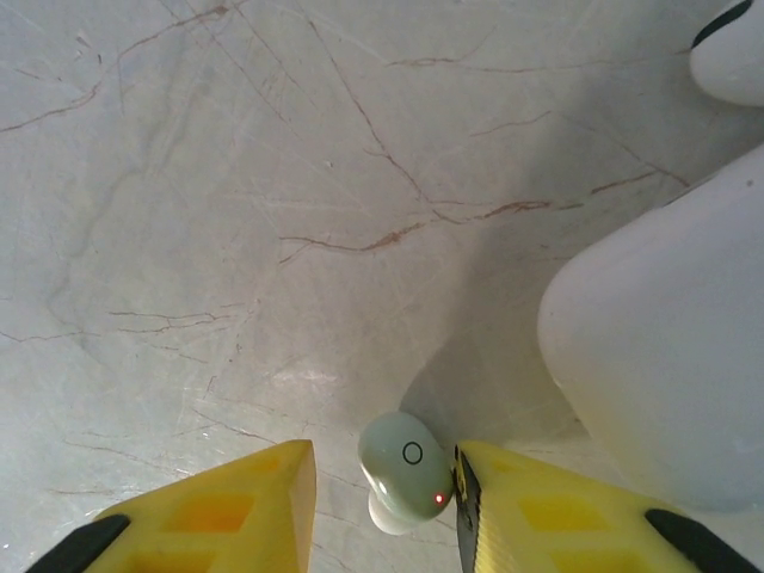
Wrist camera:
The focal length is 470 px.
Is the pixel column number of the white case near (669, 359) higher than that of the image's centre column?
[A] no
[B] yes
Answer: [B] yes
Does a leftward nudge carry the white case near (669, 359) away from the centre or toward the centre of the image?
[A] away from the centre
[B] toward the centre
Answer: [B] toward the centre
